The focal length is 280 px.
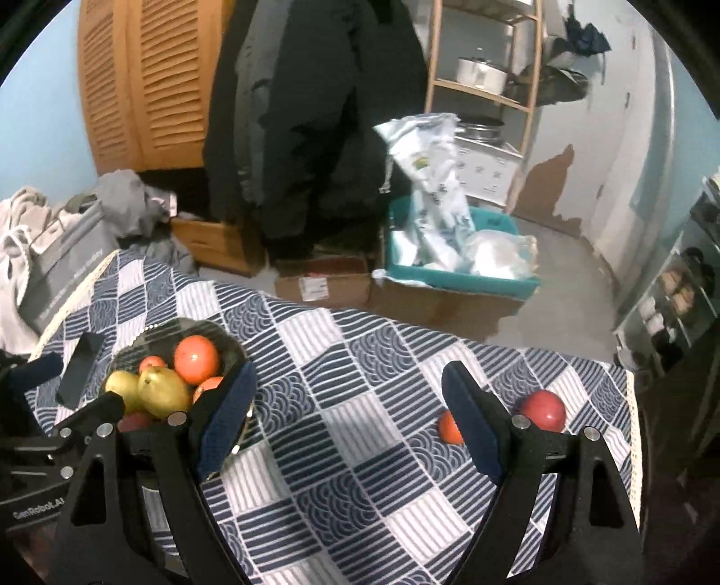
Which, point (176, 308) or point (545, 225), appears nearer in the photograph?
point (176, 308)

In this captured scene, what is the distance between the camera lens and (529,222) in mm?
1470

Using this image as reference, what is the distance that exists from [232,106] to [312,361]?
0.557 m

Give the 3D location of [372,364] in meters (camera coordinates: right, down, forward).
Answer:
(0.031, 0.096, 0.354)

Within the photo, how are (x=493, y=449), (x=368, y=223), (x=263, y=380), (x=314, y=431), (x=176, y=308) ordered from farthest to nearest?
(x=368, y=223) → (x=176, y=308) → (x=263, y=380) → (x=314, y=431) → (x=493, y=449)

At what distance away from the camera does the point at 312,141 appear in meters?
0.495

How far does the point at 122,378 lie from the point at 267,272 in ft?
2.499

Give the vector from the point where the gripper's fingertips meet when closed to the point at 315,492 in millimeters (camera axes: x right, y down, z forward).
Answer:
(-36, 175, 106)

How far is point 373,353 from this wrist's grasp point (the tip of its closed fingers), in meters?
0.239

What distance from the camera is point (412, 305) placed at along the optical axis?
0.602 metres

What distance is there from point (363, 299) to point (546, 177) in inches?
55.53

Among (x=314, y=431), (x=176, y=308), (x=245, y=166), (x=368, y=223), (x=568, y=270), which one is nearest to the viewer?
(x=314, y=431)

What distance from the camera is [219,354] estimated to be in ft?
1.090

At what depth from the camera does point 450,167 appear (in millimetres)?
583

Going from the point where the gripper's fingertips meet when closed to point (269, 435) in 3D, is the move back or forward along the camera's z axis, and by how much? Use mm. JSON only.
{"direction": "forward", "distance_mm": 146}

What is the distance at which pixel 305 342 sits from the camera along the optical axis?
364 mm

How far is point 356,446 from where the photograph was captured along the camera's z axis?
281 mm

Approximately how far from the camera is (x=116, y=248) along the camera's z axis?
498mm

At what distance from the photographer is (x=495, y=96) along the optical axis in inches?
20.77

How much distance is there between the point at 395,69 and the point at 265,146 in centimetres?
34.4

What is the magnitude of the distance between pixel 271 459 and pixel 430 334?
0.863 ft

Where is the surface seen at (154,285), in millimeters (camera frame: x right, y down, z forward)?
(-365, -11, 432)

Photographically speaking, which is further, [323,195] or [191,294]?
[323,195]

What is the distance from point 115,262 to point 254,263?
0.528 metres

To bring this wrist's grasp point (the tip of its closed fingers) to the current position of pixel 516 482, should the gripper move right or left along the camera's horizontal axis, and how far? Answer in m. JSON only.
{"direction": "right", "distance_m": 0.040}

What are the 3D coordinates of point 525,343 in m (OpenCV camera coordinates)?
(0.638, 0.189, 0.839)
